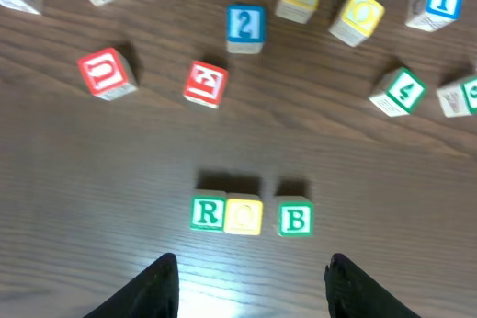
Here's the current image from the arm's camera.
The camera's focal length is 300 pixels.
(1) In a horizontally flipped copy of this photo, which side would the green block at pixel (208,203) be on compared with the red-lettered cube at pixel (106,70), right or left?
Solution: left
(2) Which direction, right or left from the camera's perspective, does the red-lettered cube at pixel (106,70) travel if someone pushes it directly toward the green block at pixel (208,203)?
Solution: right
